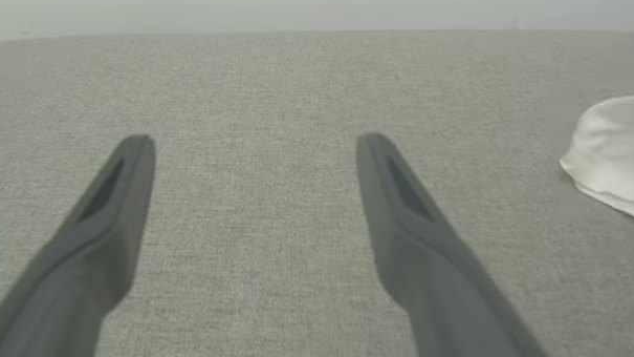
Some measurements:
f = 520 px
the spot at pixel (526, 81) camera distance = 38.7 centimetres
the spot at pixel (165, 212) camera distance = 27.2 centimetres
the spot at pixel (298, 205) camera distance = 27.8 centimetres
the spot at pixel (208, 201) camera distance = 28.0 centimetres
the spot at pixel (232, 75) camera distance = 39.4 centimetres
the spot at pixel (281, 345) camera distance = 22.1 centimetres
